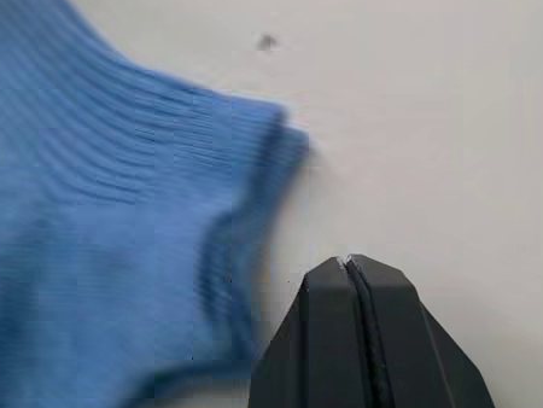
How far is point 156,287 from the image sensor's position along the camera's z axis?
10.0cm

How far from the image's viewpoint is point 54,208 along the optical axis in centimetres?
12.2

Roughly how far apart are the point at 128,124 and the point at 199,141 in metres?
0.022

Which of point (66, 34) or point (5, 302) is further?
point (66, 34)

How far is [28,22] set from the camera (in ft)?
0.516

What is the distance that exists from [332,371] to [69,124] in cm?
10.5

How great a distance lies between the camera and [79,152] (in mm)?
128

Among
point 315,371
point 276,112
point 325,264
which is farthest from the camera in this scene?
point 276,112

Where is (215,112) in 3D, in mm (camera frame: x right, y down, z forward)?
(-14, -23, 124)

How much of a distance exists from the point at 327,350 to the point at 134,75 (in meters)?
0.100

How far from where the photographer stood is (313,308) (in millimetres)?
69

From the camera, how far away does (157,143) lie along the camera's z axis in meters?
0.123

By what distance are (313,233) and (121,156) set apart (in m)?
0.054

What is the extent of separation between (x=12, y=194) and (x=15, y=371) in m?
0.048

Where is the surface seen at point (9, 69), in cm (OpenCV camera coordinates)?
(-7.8, -4.0, 14.8)

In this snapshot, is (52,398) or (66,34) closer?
(52,398)

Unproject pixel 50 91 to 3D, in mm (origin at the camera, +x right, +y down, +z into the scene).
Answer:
(-63, -32, 140)

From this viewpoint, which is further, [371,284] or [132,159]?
[132,159]

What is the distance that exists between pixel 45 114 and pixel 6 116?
0.040 ft

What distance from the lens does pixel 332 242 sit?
0.348 ft

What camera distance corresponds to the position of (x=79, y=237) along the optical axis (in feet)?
0.380

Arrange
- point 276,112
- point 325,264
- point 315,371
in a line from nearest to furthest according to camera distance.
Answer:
point 315,371 → point 325,264 → point 276,112

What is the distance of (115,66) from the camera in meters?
0.137
